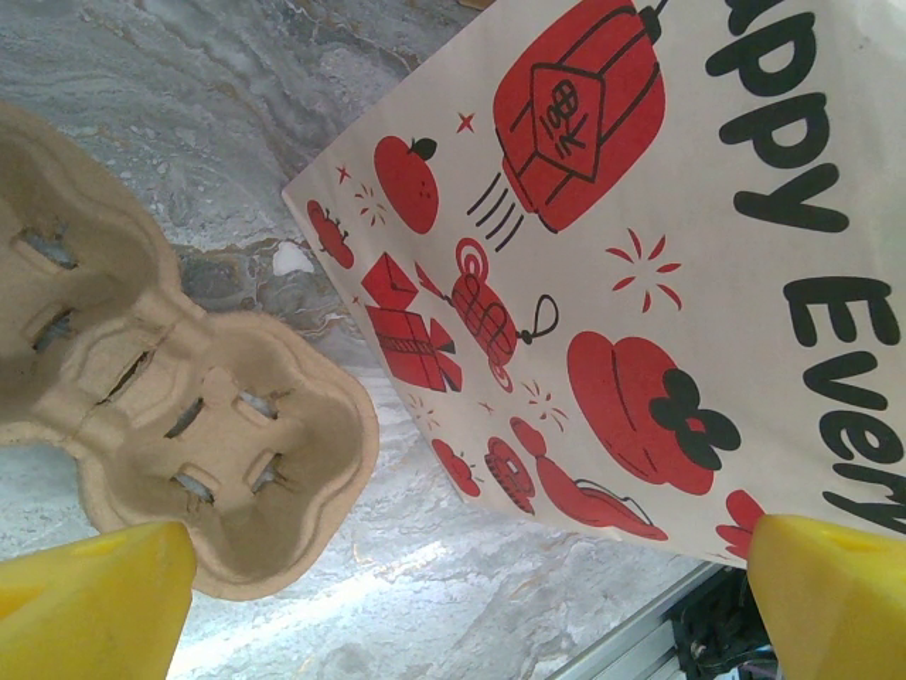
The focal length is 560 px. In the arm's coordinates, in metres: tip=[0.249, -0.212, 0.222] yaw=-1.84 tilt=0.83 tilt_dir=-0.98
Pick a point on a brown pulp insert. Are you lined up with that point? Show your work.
Brown pulp insert: pixel (205, 421)
Where the gripper would land, going straight down: (219, 470)
Offset right in the image: about -0.007 m
Offset up in the image: about 0.022 m
Image right, in the arm's axes = (cos(yaw), sin(yaw)) = (cos(-1.84), sin(-1.84)) = (-0.266, -0.964)
Image up, in the arm's axes = (-sin(yaw), cos(yaw)) = (0.964, -0.266)
Move = offset right * image right + offset up * image up = -0.007 * (-0.266, -0.964) + 0.022 * (0.964, -0.266) = (0.023, 0.001) m
New position = tip + move = (0.249, -0.212) + (0.023, 0.001) = (0.272, -0.211) m
Distance to move = sqrt(0.023^2 + 0.001^2) = 0.023 m
Lined up (within 0.02 m)? 0.023 >= 0.02, so no
